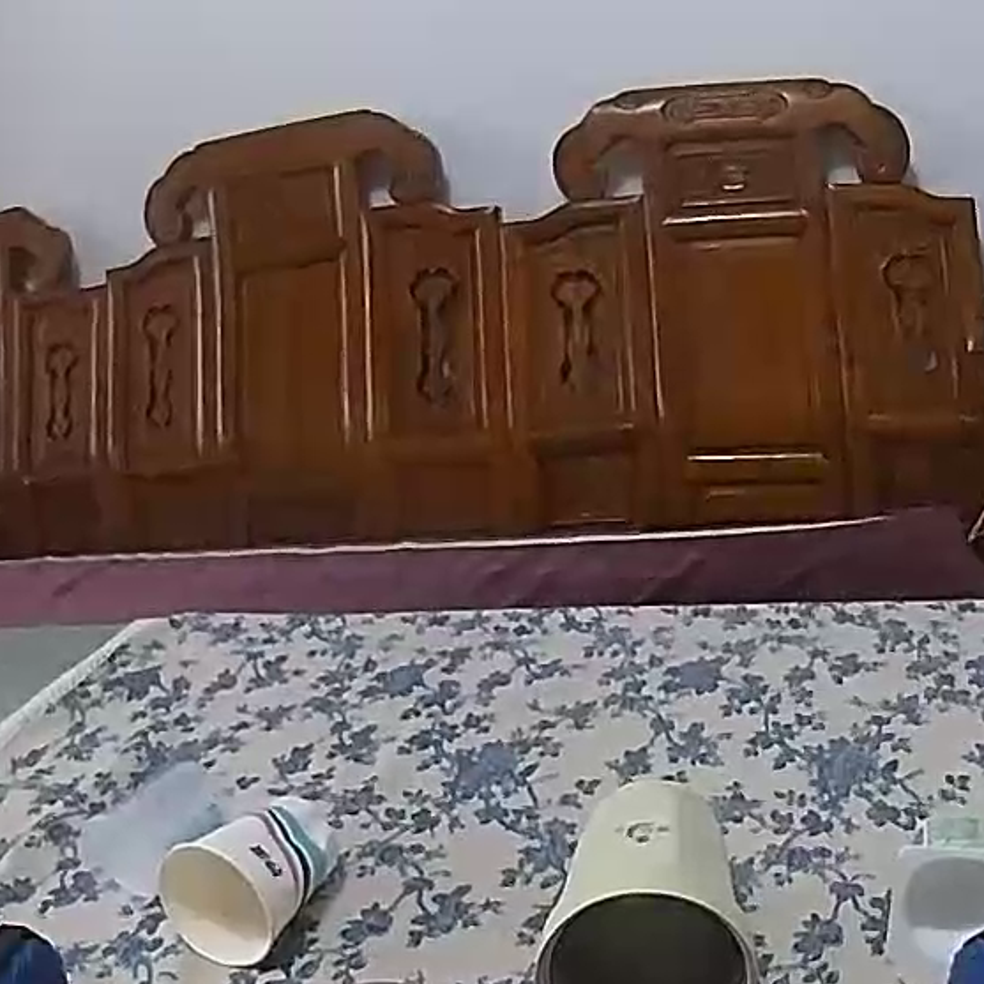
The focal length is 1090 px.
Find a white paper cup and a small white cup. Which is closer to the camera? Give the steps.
White paper cup: at (244, 875), depth ≈ 51.6 cm
Small white cup: at (956, 894), depth ≈ 46.4 cm
Compare the depths: 46.4 < 51.6
Answer: small white cup
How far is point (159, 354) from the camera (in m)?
1.75
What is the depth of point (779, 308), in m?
1.48
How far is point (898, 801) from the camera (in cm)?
61.6
